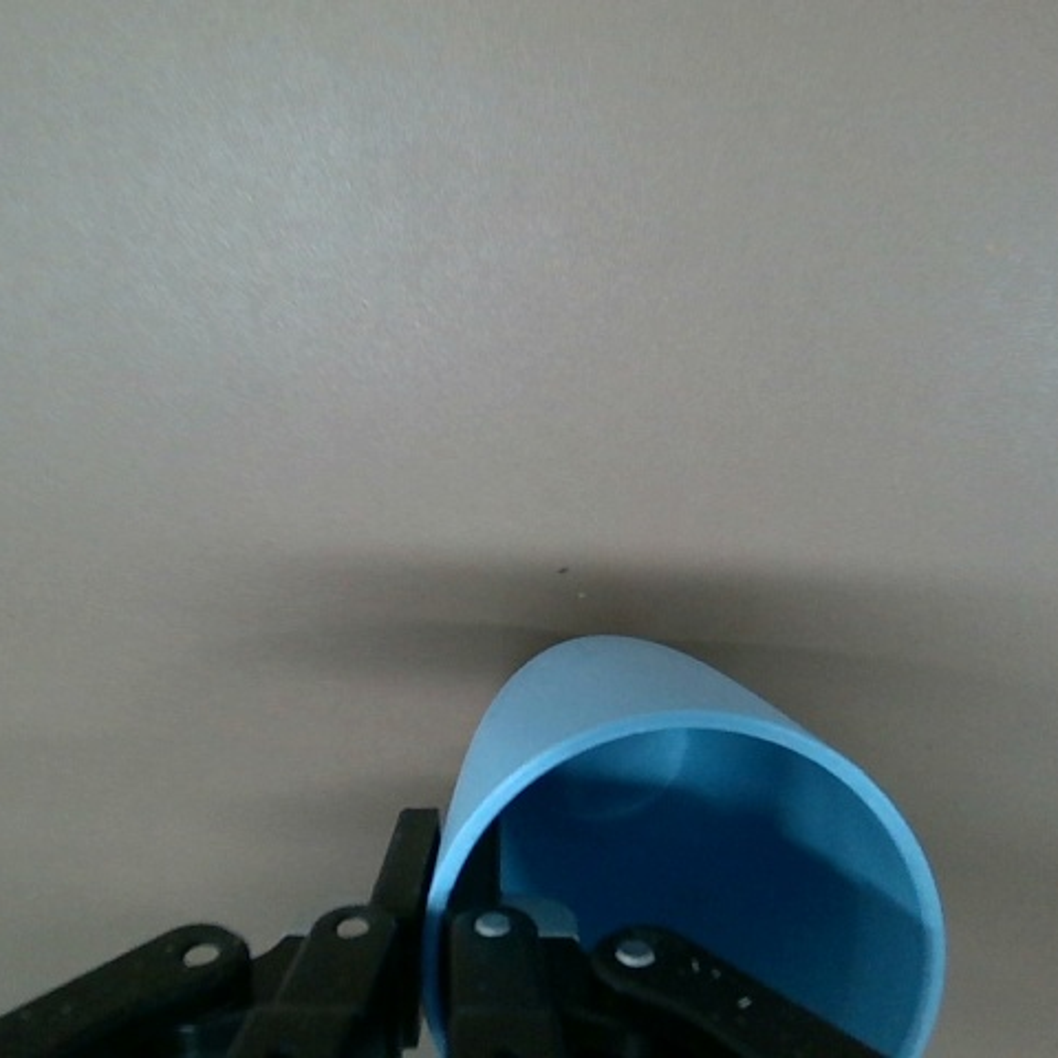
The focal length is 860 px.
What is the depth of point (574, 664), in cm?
17.5
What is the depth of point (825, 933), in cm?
15.2
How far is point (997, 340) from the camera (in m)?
0.205
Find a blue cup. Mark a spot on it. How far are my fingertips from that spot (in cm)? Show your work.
Where the fingertips would meet: at (444, 861), depth ≈ 16.4 cm
Blue cup: at (651, 794), depth ≈ 21.5 cm
Ahead = object depth - fingertip depth = 21.5 - 16.4 = 5.1 cm
Right of the fingertips ≈ 4.9 cm
Down from the fingertips ≈ 0.2 cm
Distance = √(ahead² + right² + down²) = √(5.1² + 4.9² + 0.2²) = 7.1 cm
